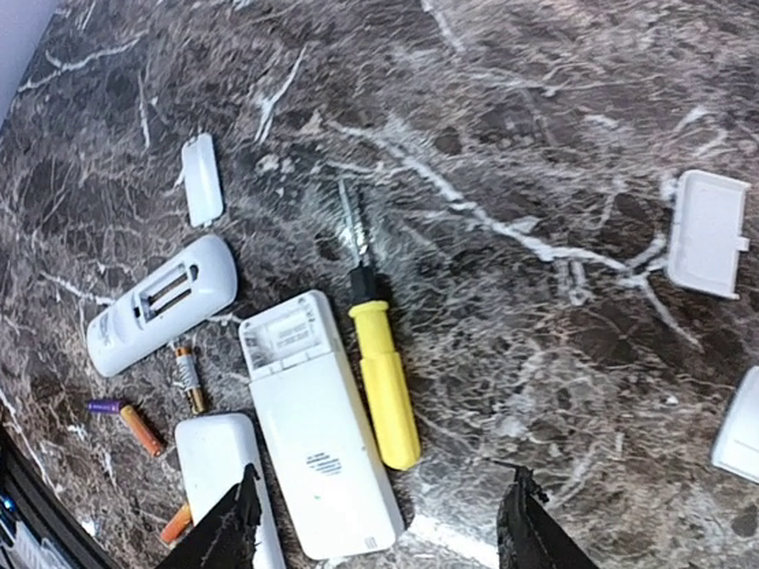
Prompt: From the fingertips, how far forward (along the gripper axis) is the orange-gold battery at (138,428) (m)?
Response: Around 0.141 m

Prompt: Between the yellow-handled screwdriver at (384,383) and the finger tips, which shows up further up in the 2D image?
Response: The yellow-handled screwdriver at (384,383)

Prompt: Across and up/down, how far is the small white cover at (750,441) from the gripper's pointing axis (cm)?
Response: Right 17.1 cm / down 5.1 cm

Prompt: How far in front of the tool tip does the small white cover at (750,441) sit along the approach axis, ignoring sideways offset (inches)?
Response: Around 1.9 in

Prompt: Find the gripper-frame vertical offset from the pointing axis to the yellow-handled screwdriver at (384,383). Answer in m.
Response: Down 0.051 m

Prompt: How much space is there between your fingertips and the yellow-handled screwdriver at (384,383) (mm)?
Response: Around 119 mm

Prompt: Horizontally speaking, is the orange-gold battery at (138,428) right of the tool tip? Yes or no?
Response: No

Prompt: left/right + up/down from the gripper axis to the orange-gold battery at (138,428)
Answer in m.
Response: Left 0.161 m / down 0.127 m

